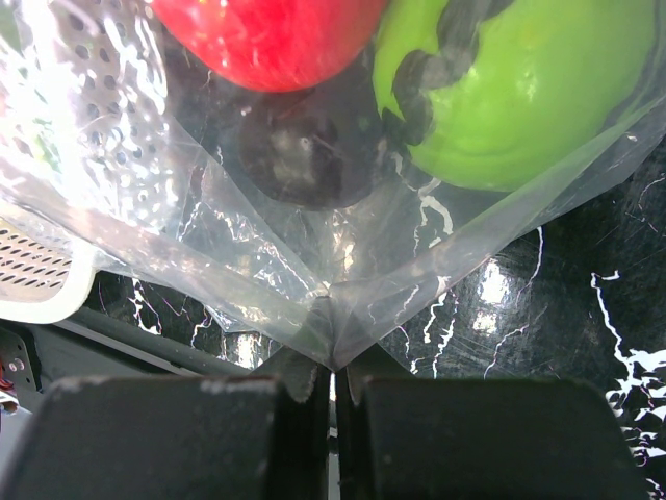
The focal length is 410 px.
Q: What's the depth to the red round fruit @ (270, 38)? Give it in meters. No need to be exact. (Use "not visible" if it's out of view.)
A: ~0.11 m
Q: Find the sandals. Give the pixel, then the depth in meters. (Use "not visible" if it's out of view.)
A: not visible
